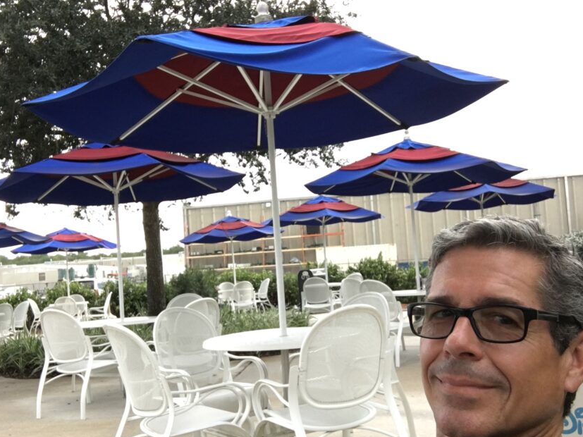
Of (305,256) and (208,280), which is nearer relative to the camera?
(208,280)

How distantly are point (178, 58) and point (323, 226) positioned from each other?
37.8 ft

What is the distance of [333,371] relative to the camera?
3.14 meters

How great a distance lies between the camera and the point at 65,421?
18.0 feet

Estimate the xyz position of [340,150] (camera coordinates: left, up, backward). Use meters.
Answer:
(-0.91, 1.27, -11.97)

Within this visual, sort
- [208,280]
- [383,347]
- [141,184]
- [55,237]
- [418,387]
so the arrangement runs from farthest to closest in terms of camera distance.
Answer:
[55,237] > [208,280] > [141,184] > [418,387] > [383,347]

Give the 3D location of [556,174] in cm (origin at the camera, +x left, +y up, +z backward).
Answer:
(-904, 150, -2196)

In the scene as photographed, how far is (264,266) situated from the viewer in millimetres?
22057

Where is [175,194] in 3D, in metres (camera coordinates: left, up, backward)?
(1.40, 0.29, -7.66)

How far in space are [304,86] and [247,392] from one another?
7.22 ft

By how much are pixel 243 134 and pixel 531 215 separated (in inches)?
701

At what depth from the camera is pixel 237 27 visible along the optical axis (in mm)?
4027

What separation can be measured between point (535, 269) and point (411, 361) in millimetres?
6790

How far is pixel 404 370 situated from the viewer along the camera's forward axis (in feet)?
22.9

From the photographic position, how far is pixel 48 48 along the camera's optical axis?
30.8 ft

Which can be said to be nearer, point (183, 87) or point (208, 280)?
point (183, 87)

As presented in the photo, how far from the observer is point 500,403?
3.36ft

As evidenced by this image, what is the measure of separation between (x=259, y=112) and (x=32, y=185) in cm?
322

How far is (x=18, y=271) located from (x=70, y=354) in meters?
31.9

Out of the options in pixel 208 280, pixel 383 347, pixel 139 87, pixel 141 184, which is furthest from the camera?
pixel 208 280

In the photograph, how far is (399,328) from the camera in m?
6.69

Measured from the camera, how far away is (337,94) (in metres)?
4.65

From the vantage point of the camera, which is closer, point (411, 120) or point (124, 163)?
point (411, 120)
